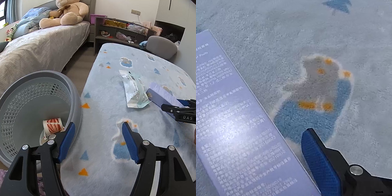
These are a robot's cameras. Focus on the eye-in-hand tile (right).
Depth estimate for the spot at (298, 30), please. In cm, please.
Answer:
It's 17.8 cm away.
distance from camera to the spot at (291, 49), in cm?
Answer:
I'd say 16.6 cm.
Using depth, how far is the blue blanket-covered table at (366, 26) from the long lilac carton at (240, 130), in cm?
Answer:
~17.9 cm
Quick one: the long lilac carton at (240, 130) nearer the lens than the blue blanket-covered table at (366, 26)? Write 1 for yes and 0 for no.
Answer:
1
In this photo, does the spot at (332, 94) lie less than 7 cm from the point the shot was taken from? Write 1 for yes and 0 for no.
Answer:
0
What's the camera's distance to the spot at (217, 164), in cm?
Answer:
It's about 8.7 cm away.
